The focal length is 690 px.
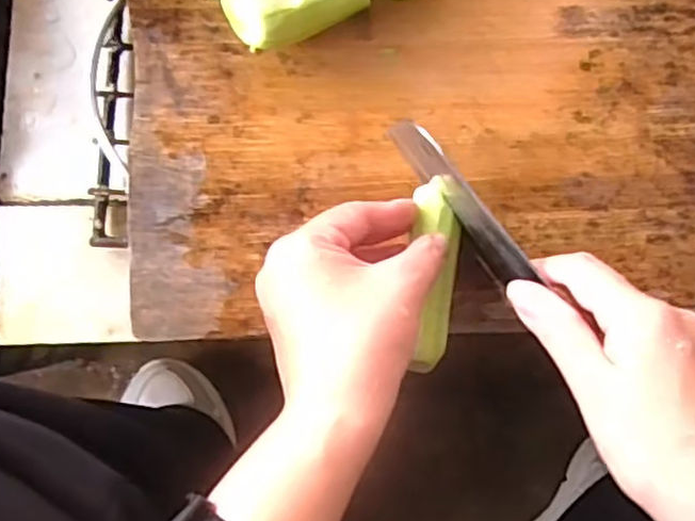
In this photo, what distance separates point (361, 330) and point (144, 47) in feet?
0.745

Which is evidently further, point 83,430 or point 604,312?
point 83,430

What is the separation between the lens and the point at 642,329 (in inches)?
11.13

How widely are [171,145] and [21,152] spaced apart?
4.05 inches

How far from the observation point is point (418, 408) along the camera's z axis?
0.722 m

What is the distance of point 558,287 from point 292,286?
0.125 m

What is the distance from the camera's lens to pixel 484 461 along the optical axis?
2.330 feet

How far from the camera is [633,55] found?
16.60 inches

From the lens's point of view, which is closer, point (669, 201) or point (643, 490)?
point (643, 490)

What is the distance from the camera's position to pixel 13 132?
450 millimetres

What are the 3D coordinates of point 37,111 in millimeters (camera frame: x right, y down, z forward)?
(-189, -94, 449)

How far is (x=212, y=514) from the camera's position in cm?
27.7

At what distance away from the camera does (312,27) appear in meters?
0.390

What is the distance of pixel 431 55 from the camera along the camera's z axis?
1.379ft

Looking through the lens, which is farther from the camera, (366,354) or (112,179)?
(112,179)

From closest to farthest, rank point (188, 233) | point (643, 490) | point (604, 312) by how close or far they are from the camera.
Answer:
point (643, 490), point (604, 312), point (188, 233)

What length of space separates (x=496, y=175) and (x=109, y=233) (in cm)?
23.7

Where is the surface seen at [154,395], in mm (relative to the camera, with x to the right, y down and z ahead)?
(-170, 120, 648)

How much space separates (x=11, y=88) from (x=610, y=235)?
1.252 ft

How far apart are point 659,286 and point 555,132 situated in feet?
0.375

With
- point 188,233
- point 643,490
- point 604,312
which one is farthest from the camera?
point 188,233

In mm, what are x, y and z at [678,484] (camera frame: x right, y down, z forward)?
(128, 86, 260)

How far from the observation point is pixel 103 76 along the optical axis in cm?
43.8
